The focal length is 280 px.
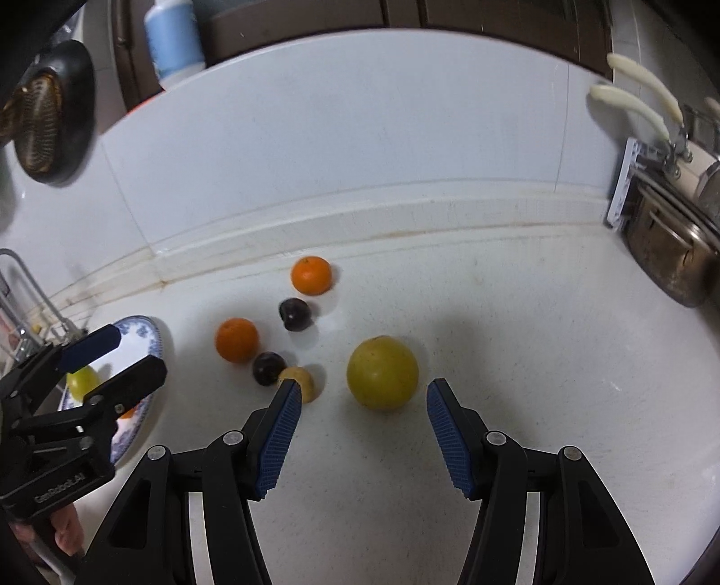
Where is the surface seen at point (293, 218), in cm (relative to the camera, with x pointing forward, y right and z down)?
(30.5, -8.2, -10.5)

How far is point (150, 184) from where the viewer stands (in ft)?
0.796

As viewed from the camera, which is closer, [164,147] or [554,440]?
[554,440]

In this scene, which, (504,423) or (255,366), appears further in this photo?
(255,366)

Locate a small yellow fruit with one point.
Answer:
(300,380)

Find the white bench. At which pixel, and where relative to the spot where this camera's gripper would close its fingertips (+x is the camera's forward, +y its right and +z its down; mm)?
[518, 405], offset (44, 113, 35)

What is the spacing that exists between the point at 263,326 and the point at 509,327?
22.9cm

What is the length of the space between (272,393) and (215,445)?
14.5 centimetres

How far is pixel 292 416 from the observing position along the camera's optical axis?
0.098 m

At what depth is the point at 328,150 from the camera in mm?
260

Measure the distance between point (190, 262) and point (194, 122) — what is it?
186 mm

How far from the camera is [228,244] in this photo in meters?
0.312

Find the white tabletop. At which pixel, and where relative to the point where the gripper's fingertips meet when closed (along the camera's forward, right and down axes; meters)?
(518, 383), offset (0.056, 0.118, 0.021)

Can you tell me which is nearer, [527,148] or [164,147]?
[164,147]

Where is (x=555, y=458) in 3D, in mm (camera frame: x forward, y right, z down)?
(64, 62, 48)

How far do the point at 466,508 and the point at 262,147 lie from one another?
36.1cm

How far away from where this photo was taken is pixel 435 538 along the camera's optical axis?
0.399 feet

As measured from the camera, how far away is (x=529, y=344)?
0.679 ft

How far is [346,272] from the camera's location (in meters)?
0.296

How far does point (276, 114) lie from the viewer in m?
0.222

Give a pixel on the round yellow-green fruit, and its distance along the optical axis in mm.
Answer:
[383,372], 162 mm
